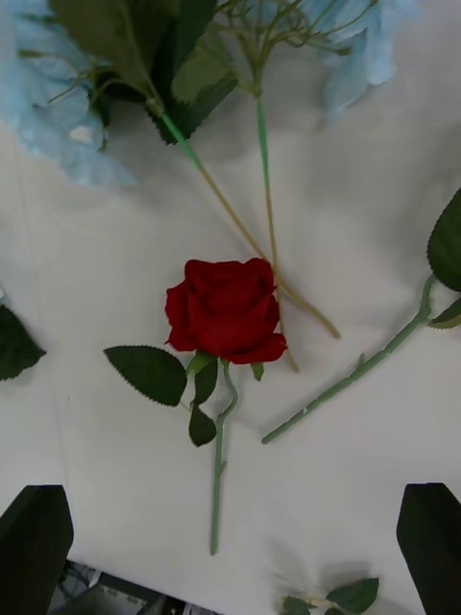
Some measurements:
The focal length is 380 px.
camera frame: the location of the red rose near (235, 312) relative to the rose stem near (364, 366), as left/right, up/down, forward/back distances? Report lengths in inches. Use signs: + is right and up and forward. (-3.8, 1.6, -1.6)
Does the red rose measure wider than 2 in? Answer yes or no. Yes
